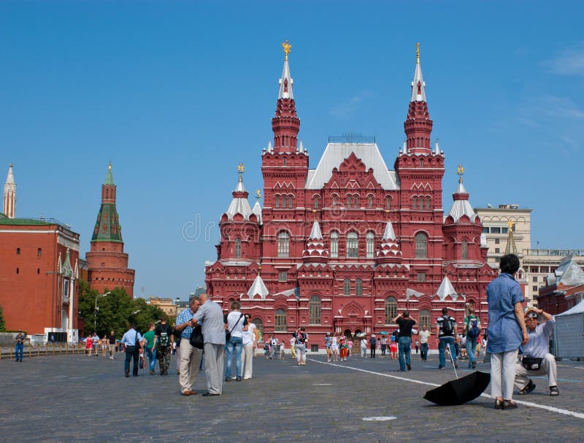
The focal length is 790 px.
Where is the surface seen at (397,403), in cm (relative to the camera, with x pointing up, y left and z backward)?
(-303, -175, -1313)

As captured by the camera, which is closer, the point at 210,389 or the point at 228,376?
the point at 210,389

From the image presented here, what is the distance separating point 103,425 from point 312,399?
4.56 m

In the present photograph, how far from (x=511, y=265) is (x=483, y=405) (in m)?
2.18

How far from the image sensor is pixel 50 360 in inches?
1937

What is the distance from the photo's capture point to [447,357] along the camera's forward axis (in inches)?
1937

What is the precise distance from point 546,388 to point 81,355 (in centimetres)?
5343

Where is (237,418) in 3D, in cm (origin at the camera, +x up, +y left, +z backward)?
(-290, 80, -1163)

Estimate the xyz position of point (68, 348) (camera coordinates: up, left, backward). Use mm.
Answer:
(-12300, 21666, -76562)

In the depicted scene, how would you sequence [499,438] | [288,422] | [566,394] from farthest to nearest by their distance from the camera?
[566,394], [288,422], [499,438]

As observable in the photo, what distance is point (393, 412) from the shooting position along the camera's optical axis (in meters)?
11.8

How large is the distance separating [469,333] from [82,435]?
18248 millimetres

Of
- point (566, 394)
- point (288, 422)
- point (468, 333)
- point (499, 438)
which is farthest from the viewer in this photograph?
point (468, 333)

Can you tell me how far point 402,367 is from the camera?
25.0 m

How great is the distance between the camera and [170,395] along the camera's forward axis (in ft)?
54.1

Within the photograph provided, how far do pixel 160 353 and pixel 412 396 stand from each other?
14.2 metres

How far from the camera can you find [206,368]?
1608cm

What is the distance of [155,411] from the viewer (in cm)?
1305

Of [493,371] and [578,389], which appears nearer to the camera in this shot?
[493,371]

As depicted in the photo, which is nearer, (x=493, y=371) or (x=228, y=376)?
(x=493, y=371)

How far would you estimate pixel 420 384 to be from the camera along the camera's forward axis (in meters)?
18.1

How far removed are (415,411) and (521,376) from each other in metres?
3.24

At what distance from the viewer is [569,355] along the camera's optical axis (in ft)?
155
